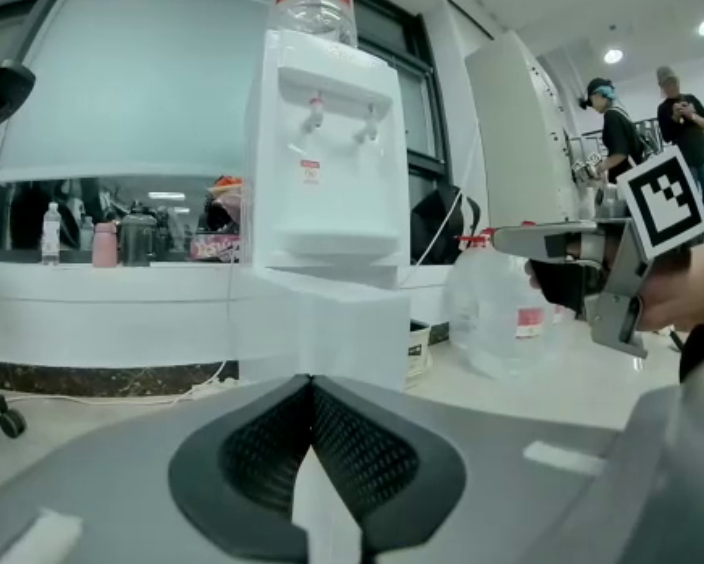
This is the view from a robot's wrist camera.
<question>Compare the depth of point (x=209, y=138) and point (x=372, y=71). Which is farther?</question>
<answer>Of point (x=209, y=138) and point (x=372, y=71), the one with the larger depth is point (x=209, y=138).</answer>
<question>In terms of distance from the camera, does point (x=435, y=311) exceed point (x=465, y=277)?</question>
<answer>Yes</answer>
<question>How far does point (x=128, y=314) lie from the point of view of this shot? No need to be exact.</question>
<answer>The image puts point (x=128, y=314) at a depth of 49 centimetres.</answer>
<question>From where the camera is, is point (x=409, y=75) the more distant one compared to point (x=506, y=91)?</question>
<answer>Yes</answer>
